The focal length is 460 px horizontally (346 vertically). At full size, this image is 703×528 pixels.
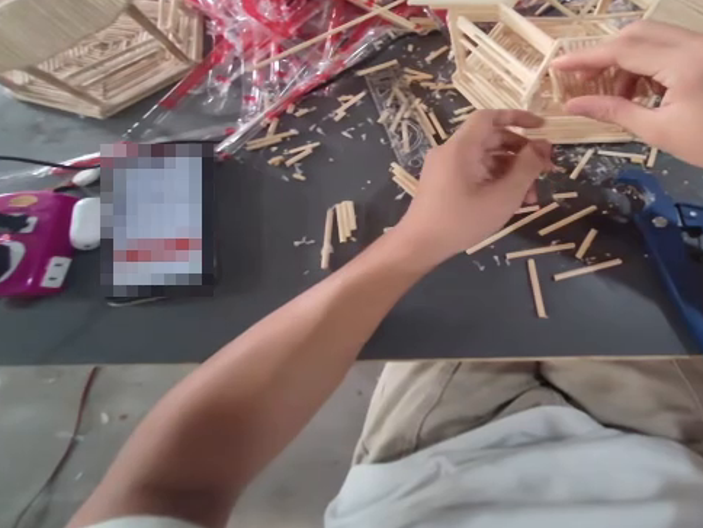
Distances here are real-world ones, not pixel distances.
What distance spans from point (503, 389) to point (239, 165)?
1.146 feet

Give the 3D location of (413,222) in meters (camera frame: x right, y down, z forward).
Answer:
(0.038, -0.033, 0.287)

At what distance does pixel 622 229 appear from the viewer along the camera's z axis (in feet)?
1.035

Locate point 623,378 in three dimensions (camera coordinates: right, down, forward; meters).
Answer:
(0.225, 0.128, 0.383)

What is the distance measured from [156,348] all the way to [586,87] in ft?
1.237

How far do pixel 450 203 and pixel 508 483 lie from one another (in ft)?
0.864

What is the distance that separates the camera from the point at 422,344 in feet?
1.181

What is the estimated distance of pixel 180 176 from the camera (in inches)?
15.05

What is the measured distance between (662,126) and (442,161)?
0.421 feet

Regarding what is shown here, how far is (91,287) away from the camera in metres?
0.422

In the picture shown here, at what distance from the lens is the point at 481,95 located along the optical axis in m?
0.352

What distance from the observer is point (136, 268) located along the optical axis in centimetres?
41.5

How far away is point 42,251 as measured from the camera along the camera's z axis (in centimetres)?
40.9

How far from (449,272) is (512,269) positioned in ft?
0.155

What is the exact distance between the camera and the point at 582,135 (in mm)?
326

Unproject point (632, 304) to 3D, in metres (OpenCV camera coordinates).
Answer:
(0.200, 0.043, 0.314)

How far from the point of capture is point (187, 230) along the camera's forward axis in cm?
39.4

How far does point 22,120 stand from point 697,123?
564mm
